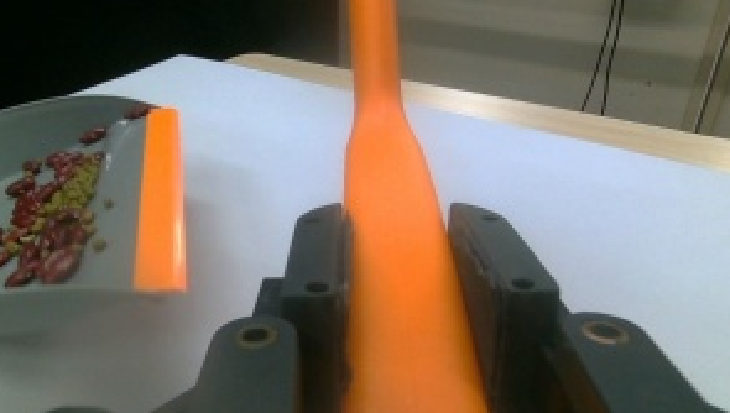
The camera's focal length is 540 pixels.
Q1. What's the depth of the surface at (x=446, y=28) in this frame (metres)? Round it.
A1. 1.51

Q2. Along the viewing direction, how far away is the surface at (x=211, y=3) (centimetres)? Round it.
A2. 114

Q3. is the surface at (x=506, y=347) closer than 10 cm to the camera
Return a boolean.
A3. true

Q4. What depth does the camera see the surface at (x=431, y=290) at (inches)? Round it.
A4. 4

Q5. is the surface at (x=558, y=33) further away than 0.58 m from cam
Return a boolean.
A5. true

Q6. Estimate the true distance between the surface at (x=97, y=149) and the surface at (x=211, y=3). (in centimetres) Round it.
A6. 96

